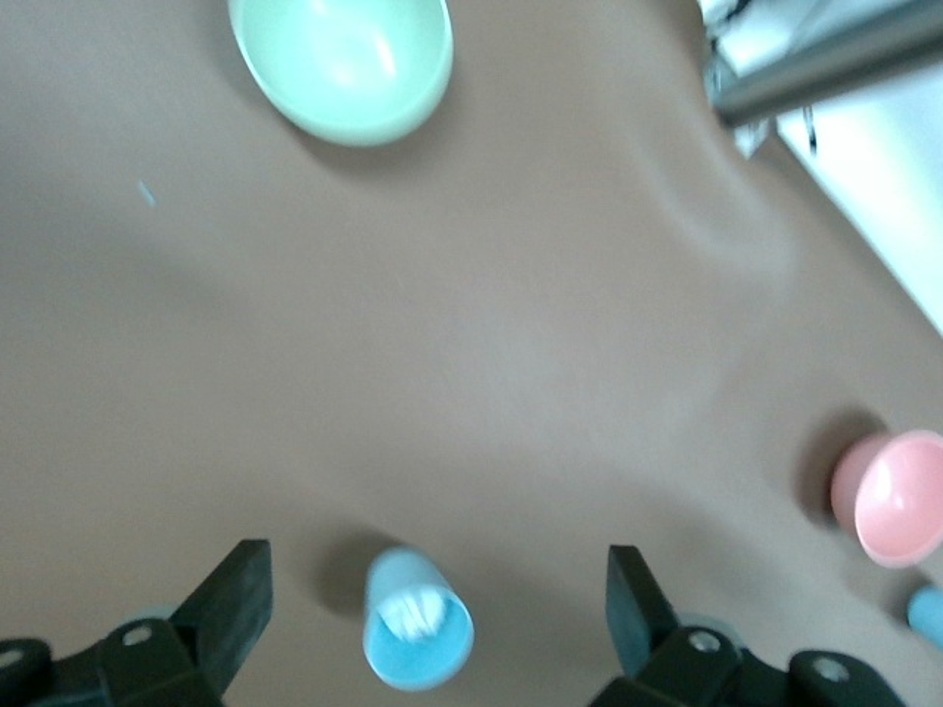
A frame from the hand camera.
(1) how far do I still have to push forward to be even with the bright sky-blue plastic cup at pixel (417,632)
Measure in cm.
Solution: 23.0cm
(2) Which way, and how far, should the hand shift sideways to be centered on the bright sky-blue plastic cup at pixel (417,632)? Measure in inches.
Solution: Left by 1.3in
